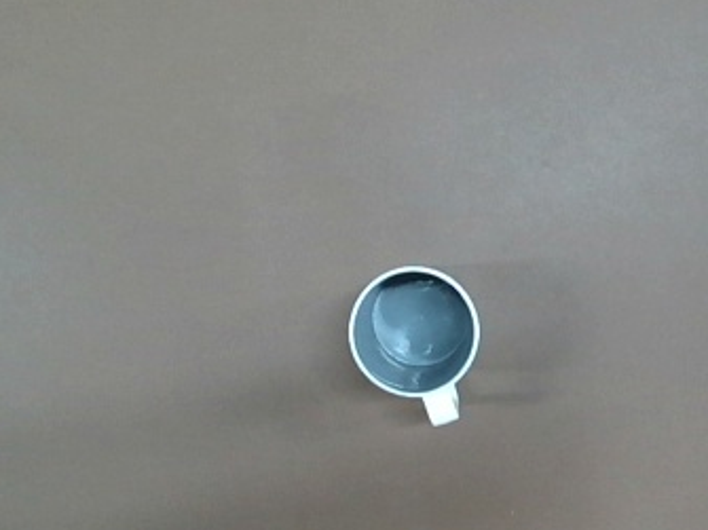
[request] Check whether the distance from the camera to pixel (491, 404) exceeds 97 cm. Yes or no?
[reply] No
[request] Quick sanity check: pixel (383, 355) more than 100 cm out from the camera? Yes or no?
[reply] No
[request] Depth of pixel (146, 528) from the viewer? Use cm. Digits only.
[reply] 64.3
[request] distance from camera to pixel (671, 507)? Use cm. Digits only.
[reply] 58.1
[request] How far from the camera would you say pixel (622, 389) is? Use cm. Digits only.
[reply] 58.4
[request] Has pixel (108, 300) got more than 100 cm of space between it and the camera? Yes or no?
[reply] No
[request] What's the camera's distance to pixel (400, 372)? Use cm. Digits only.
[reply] 58.3
